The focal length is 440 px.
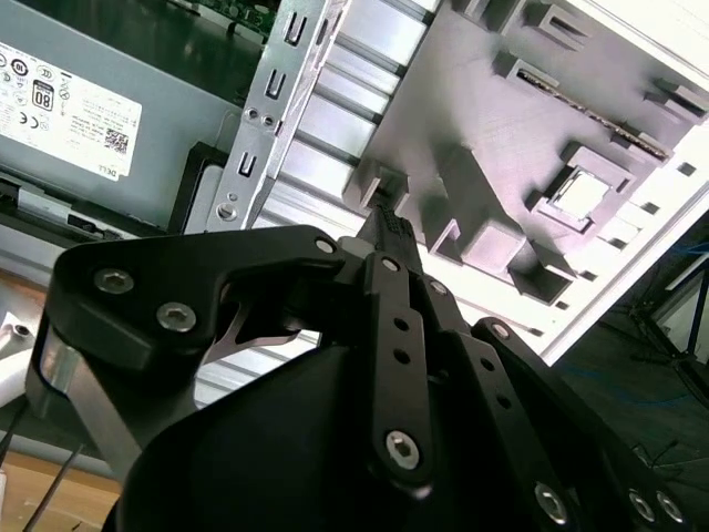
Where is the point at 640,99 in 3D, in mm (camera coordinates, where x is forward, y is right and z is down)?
(327, 217, -125)

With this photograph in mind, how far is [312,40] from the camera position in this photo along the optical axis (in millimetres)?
167

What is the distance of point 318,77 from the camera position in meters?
0.327

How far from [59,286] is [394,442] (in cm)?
5.9

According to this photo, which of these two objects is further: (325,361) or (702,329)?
(702,329)

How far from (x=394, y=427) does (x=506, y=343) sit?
0.192ft

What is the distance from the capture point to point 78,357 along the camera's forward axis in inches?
2.86

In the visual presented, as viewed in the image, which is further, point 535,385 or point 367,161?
point 367,161

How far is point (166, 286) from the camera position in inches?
3.14

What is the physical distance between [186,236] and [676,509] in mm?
109

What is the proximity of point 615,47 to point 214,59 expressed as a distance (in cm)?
28.6

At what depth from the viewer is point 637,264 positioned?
1.354 ft

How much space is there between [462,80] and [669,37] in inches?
5.69

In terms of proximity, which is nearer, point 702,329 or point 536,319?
point 536,319

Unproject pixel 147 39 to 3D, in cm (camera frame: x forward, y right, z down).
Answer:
(30.1, -14.2, -15.6)

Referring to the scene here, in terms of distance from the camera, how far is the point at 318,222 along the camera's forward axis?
40.2 centimetres

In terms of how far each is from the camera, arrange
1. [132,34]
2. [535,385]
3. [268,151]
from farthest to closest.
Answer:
[132,34] > [268,151] > [535,385]

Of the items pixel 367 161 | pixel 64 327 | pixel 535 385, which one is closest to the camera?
pixel 64 327

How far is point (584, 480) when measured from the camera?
0.087 m

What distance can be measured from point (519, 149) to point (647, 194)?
0.418 ft

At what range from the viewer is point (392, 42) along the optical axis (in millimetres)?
320

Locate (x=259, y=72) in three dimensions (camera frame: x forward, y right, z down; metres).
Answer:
(0.173, -0.037, -0.076)

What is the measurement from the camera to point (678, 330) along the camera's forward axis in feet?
4.347
